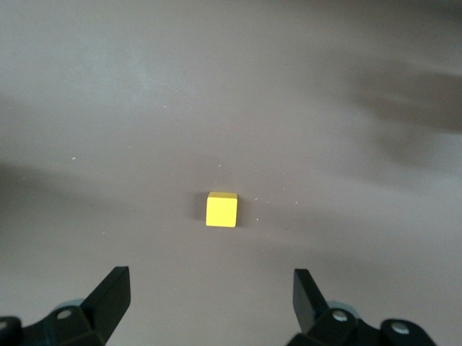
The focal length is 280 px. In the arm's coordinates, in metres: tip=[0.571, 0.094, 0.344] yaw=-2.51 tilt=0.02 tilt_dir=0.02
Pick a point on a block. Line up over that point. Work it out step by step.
Block: pixel (221, 203)
Spot straight below the gripper: (228, 187)
Gap right in the image ≈ -0.010 m
Gap up in the image ≈ -0.020 m
Image right, in the arm's axes = (cos(yaw), sin(yaw)) = (cos(-2.51), sin(-2.51)) = (-0.807, -0.590)
Image up, in the arm's axes = (-sin(yaw), cos(yaw)) = (0.590, -0.807)
Move = gap right · image right + gap up · image up = -0.010 · (-0.807, -0.590) + (-0.020) · (0.590, -0.807) = (-0.004, 0.022) m
Goal = tip + move = (0.571, 0.094) + (-0.004, 0.022) = (0.567, 0.116) m
Length of the move = √((-0.004)² + 0.022²) = 0.022 m
Lined up before moving (within 0.02 m)? 0.022 ≥ 0.02, so no
